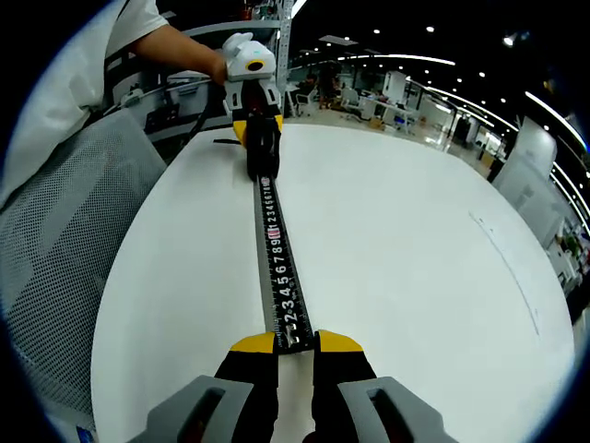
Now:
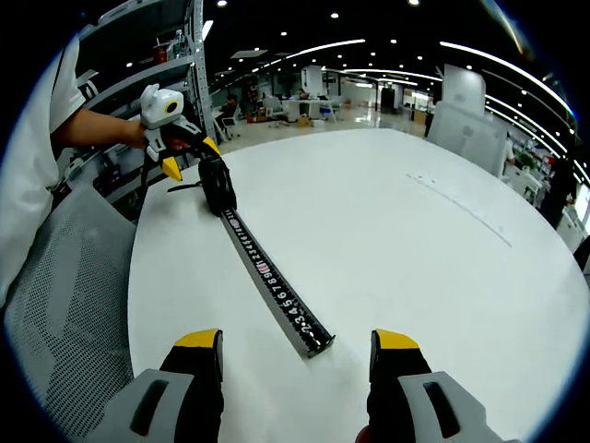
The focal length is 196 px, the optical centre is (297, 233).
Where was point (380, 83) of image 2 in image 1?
[459, 112]
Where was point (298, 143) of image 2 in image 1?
[365, 138]
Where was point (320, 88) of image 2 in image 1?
[400, 96]
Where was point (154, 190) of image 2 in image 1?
[201, 137]
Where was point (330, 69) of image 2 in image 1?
[414, 81]
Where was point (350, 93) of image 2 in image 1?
[428, 112]
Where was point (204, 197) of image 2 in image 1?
[245, 156]
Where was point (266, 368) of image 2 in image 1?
hidden
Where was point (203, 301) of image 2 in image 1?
[195, 268]
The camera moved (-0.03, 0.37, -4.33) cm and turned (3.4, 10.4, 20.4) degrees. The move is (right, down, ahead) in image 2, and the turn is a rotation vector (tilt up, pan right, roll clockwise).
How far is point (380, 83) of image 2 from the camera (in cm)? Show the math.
Same point in image 1: (459, 112)
Lens distortion: too large to triangulate
Depth by eye ~ 440.9 cm
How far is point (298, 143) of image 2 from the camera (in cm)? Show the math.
Same point in image 1: (365, 138)
Lens distortion: too large to triangulate
Depth by eye ~ 61.3 cm
